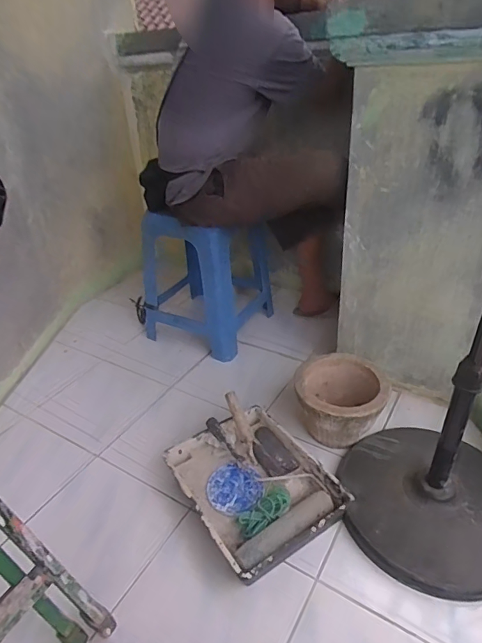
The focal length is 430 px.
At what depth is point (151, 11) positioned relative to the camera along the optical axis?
125.5cm

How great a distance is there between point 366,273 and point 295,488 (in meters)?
0.55

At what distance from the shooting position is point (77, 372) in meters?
1.28

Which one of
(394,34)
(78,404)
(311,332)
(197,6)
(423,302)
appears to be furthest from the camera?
(311,332)

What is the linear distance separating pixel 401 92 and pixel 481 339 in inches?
20.31

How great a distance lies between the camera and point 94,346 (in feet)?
4.53

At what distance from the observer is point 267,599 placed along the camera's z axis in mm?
783

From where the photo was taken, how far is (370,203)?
3.312ft

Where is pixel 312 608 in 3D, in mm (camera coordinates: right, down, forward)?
(127, 507, 763)

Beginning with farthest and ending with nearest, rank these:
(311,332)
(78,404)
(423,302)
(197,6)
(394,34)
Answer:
(311,332) > (78,404) > (423,302) > (197,6) > (394,34)

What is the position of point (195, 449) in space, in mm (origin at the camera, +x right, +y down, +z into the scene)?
(-104, 297, 1001)

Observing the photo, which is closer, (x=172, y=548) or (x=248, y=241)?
(x=172, y=548)

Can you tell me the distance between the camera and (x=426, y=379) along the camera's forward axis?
116.9cm

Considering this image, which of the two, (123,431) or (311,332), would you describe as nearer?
(123,431)

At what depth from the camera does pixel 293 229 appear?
1.31m

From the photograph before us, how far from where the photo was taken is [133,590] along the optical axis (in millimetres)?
803

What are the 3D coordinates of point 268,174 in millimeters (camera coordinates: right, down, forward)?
(71, -386, 1133)

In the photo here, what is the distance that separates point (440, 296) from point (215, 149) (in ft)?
2.15

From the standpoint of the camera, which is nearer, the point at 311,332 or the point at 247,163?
the point at 247,163

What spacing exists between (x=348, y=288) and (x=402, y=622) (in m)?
0.73

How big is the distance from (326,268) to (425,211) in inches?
18.88

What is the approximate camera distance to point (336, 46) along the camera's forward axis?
85.4 centimetres

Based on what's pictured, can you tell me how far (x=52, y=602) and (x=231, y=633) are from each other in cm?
30.6
